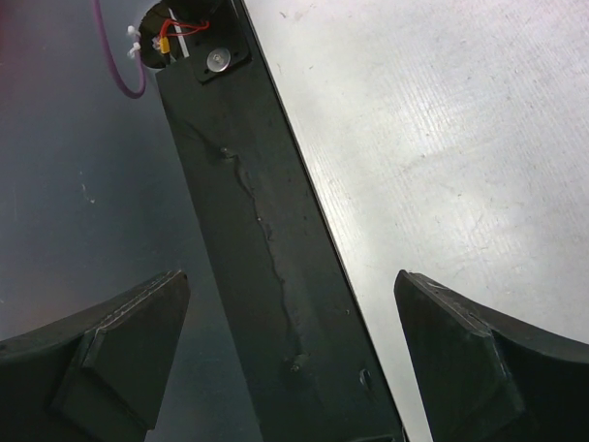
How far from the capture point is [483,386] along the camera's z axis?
8.3 cm

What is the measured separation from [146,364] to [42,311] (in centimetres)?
47.9

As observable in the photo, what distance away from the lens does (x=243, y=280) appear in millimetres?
400

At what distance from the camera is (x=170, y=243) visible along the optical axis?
43.4 cm

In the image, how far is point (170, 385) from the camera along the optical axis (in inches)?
16.28

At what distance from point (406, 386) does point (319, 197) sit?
0.19 metres

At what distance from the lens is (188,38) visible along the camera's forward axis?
45.2 cm

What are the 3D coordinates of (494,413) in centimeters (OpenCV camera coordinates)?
(4.2, 4.0, 7.9)

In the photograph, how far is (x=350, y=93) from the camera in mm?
389

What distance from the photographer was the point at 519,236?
32.6 cm

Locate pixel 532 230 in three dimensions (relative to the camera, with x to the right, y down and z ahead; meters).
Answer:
(0.203, 0.008, 0.323)

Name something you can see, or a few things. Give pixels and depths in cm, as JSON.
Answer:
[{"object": "dark base strip", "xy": [265, 233], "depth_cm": 39.8}]

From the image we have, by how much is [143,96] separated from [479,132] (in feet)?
1.27

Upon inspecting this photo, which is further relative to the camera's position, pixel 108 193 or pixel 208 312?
pixel 108 193

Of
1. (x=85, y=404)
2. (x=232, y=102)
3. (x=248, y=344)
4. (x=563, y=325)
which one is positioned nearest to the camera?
(x=85, y=404)

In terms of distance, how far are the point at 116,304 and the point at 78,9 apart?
59.4 cm

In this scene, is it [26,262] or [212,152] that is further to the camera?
[26,262]

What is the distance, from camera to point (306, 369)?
1.208 feet
